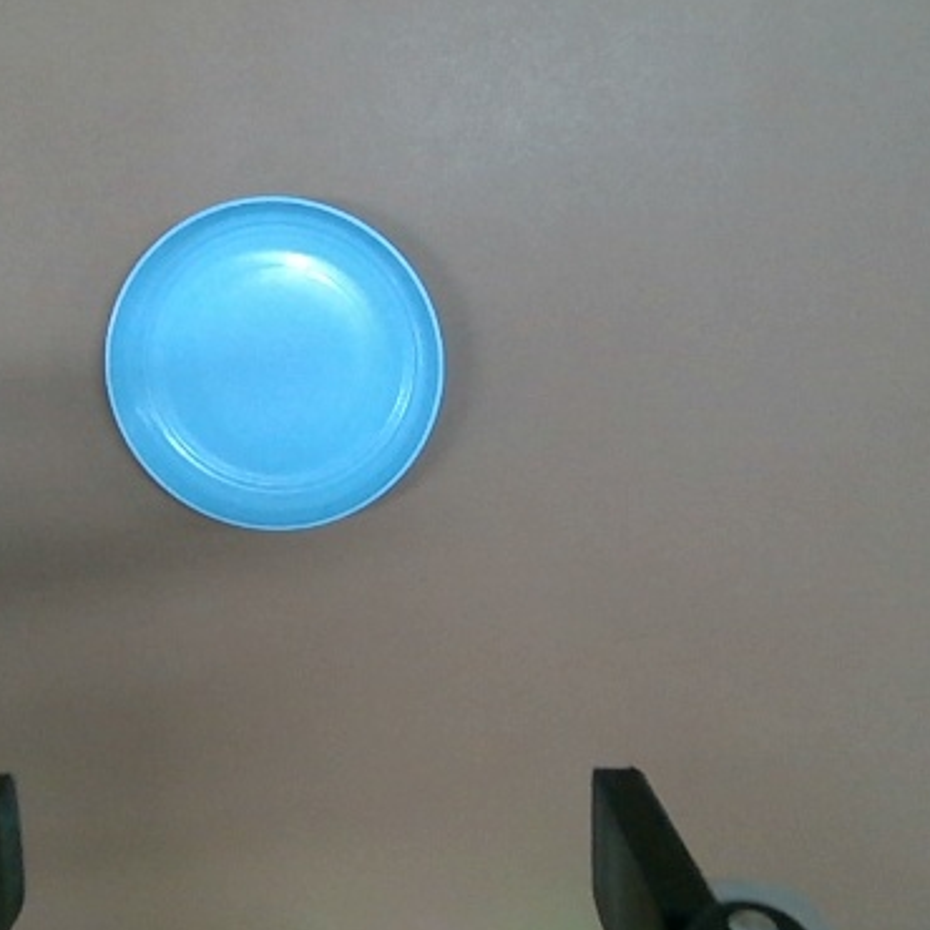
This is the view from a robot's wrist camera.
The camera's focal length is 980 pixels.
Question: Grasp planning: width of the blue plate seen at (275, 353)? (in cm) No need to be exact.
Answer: 20 cm

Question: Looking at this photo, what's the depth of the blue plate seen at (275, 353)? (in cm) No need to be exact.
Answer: 59 cm

